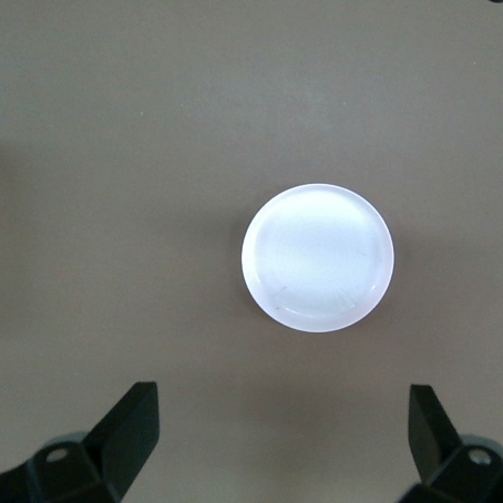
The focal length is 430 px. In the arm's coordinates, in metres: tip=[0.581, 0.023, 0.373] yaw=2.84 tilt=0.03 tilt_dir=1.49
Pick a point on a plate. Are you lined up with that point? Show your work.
Plate: at (317, 247)
Spot straight below the gripper: (302, 243)
Error right in the picture ≈ 0.018 m
Error up in the picture ≈ -0.005 m
Picture right, in the arm's axes = (cos(yaw), sin(yaw)) = (cos(2.84), sin(2.84)) = (-0.955, 0.297)
Picture up, in the arm's axes = (-sin(yaw), cos(yaw)) = (-0.297, -0.955)
Move = error right × picture right + error up × picture up = 0.018 × (-0.955, 0.297) + (-0.005) × (-0.297, -0.955) = (-0.016, 0.010) m
Goal = tip + move = (0.581, 0.023) + (-0.016, 0.010) = (0.565, 0.033) m
Distance to move = √((-0.016)² + 0.010²) = 0.019 m
Lined up (within 0.02 m)? 0.019 < 0.02, so yes
